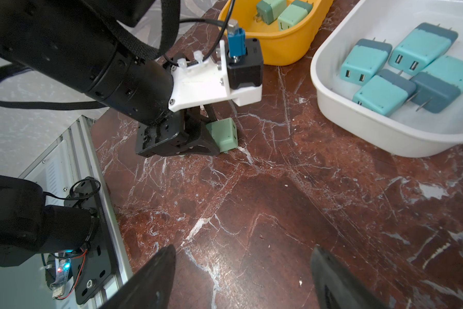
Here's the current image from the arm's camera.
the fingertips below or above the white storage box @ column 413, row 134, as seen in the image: below
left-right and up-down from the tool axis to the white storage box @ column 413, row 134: right by 13.9 centimetres / up by 3.9 centimetres
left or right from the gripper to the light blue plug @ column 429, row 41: right
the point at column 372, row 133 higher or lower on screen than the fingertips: higher
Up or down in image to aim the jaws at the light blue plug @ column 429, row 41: up
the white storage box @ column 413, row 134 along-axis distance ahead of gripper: 7.2 centimetres
